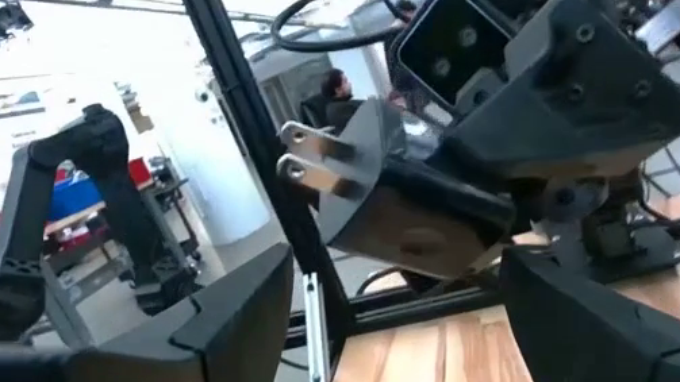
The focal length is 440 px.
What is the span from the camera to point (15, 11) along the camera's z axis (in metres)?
3.537

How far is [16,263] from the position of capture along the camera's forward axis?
0.488 m

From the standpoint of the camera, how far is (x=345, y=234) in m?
0.103

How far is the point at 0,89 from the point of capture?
3.615 meters

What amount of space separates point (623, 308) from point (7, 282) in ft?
1.861

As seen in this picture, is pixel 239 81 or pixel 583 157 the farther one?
pixel 239 81

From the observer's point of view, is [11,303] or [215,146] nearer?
[11,303]

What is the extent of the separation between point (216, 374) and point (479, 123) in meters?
0.084

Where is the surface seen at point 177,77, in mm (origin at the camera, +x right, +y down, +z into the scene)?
(-1444, -1014, 3964)

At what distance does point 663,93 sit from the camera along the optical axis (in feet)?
0.414

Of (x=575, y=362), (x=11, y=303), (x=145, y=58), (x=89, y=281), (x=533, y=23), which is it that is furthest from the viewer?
(x=145, y=58)

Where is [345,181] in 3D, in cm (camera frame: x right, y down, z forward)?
(0.1, -0.2, 10.4)

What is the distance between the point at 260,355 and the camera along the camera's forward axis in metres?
0.082

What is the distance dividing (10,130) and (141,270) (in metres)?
3.882

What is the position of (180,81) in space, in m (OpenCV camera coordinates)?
(-1.424, -0.980, 3.975)

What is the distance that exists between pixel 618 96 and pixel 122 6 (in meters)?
3.993

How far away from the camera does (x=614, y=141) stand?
0.124 meters

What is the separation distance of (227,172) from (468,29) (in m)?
4.093

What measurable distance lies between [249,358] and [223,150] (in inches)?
165.18

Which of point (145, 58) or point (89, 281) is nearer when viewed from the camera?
point (89, 281)

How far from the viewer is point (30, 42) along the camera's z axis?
359.9cm

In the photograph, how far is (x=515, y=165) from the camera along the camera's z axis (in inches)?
4.34

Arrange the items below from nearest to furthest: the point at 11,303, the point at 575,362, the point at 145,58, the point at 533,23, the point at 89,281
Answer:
the point at 575,362 < the point at 533,23 < the point at 11,303 < the point at 89,281 < the point at 145,58
